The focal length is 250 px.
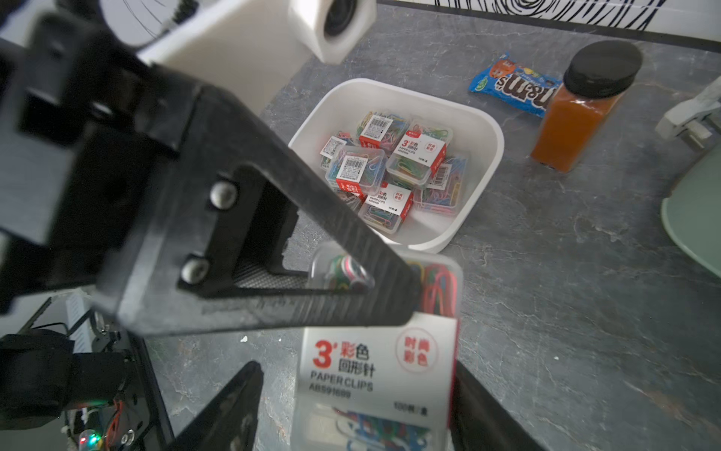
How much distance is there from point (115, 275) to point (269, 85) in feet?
0.27

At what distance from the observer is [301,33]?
0.10 m

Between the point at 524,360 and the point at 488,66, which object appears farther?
the point at 488,66

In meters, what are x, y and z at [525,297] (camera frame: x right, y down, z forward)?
(0.166, 0.065, 0.242)

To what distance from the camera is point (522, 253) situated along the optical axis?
10.08 inches

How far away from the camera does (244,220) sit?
0.255 ft

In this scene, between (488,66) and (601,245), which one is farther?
(488,66)

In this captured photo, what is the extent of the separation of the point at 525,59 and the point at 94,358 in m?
0.70

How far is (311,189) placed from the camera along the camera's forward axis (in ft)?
0.24

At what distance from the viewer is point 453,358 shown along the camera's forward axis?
0.08 m

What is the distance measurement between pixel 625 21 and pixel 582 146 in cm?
24.7

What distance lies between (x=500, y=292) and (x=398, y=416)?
21.7cm

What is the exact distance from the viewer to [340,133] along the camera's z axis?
0.38 metres

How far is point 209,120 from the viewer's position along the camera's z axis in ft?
0.21

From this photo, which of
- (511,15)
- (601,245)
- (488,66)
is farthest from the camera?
(511,15)

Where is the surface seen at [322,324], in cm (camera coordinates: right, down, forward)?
(-0.9, 2.8, 7.5)

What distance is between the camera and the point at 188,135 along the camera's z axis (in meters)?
0.07

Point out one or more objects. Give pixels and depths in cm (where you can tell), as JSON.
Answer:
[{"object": "storage box", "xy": [480, 164]}, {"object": "blue candy packet", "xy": [515, 83], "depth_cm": 30.7}]
